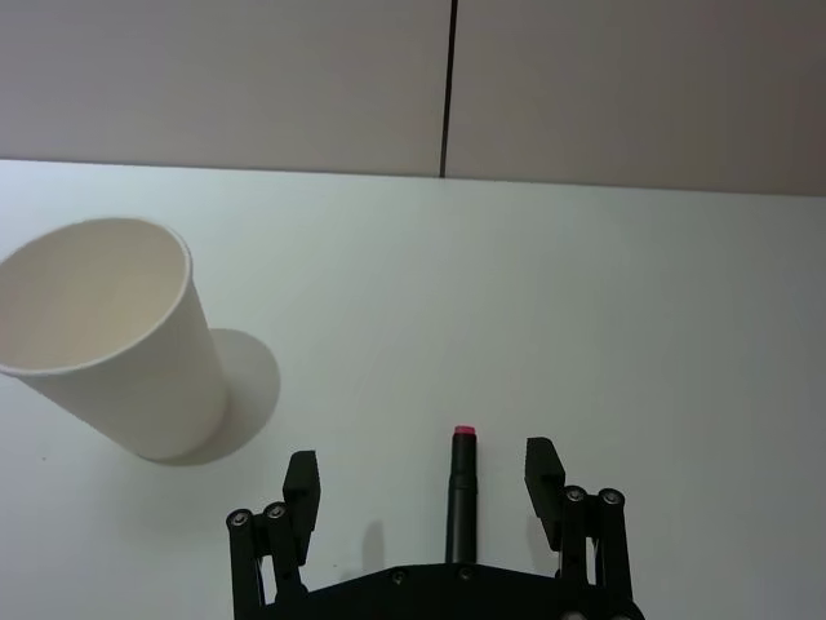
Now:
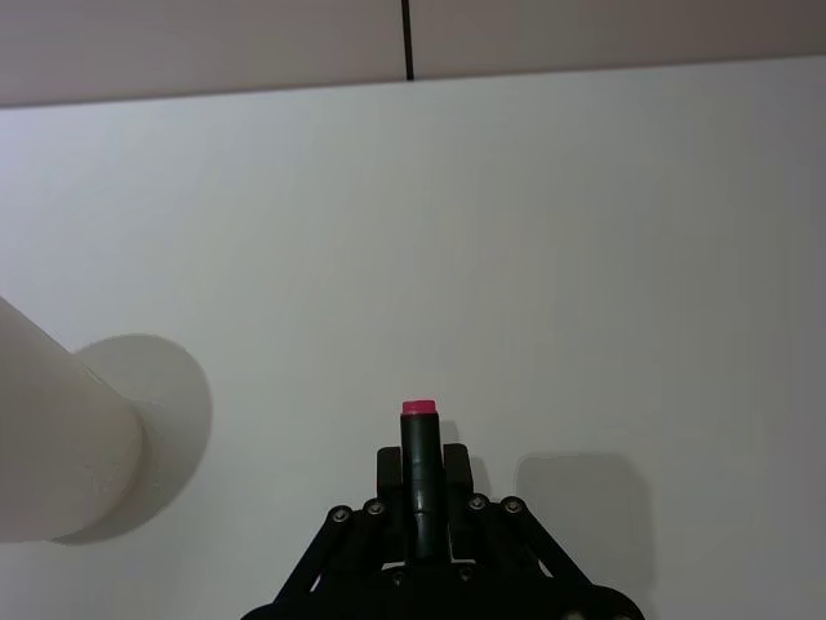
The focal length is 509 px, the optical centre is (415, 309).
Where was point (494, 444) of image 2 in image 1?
[482, 482]
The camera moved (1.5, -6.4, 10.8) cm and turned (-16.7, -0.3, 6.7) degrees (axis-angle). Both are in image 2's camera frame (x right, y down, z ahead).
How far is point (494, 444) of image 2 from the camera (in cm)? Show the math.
In image 1: (482, 482)
Lens distortion: small
With the camera's turn undone = (482, 482) rotated by (16.7, 0.3, -6.7) degrees = (492, 319)
Disparity in y = 319 - 444 = -125 px
Pixels from centre = 319 - 309 = 10 px
Depth = (focal length × move down - pixels from centre × move ahead) / disparity = (509 × (-6.4) - 10 × 10.8) / (-125) = (-3257.6 - 108) / (-125) = -3365.6 / (-125) = 26.9 cm
